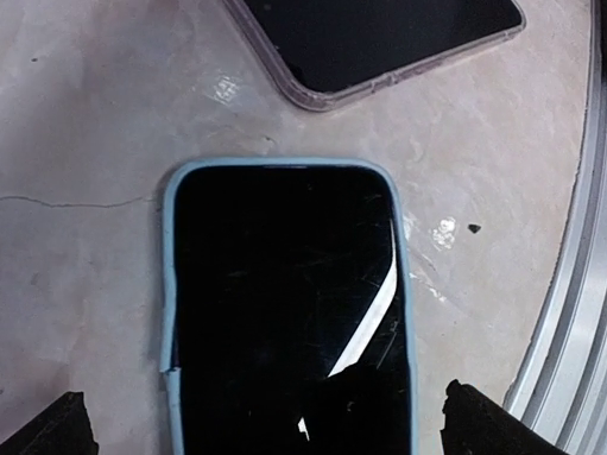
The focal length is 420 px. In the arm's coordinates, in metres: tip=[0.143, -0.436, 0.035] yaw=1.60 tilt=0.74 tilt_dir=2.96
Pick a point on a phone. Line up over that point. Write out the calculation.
Phone: pixel (345, 16)
Where the gripper would land: (253, 400)
Error right in the picture ≈ 0.039 m
Error up in the picture ≈ 0.137 m
Picture right, in the arm's axes = (cos(yaw), sin(yaw)) = (cos(1.60), sin(1.60)) = (-0.029, 1.000)
Picture up, in the arm's axes = (-sin(yaw), cos(yaw)) = (-1.000, -0.029)
Move = error right · picture right + error up · picture up = 0.039 · (-0.029, 1.000) + 0.137 · (-1.000, -0.029) = (-0.138, 0.035) m
New position = tip + move = (0.143, -0.436) + (-0.138, 0.035) = (0.005, -0.401) m
Length of the move = √((-0.138)² + 0.035²) = 0.142 m
Lined up already (within 0.02 m)? 0.142 ≥ 0.02, so no
